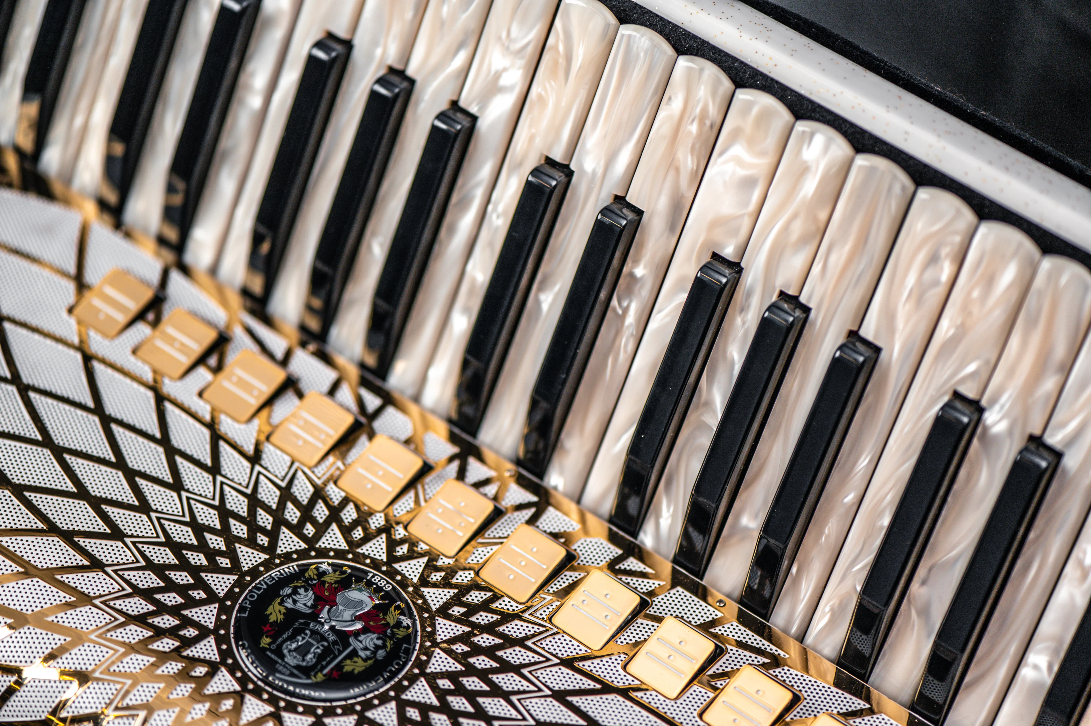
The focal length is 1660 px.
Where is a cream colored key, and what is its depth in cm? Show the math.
Pixel: (887, 383)
Opposite edges: (789, 632), (949, 193)
Size in the image = √((949 - 789)² + (632 - 193)²) = 467 px
Physical size ≈ 13.2 cm
Depth = focal length × physical size / size in the image = 1660 × 13.2 / 467 = 46.9 cm
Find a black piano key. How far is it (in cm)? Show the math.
Pixel: (909, 533)
Opposite edges: (850, 673), (966, 397)
Size in the image = √((966 - 850)² + (673 - 397)²) = 299 px
Physical size ≈ 8.4 cm
Depth = focal length × physical size / size in the image = 1660 × 8.4 / 299 = 46.6 cm
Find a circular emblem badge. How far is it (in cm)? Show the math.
Pixel: (325, 632)
Opposite edges: (231, 628), (419, 634)
Size in the image = √((419 - 231)² + (634 - 628)²) = 188 px
Physical size ≈ 5.2 cm
Depth = focal length × physical size / size in the image = 1660 × 5.2 / 188 = 45.9 cm
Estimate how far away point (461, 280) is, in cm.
52.7
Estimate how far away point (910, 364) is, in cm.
46.8
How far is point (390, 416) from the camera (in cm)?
53.4
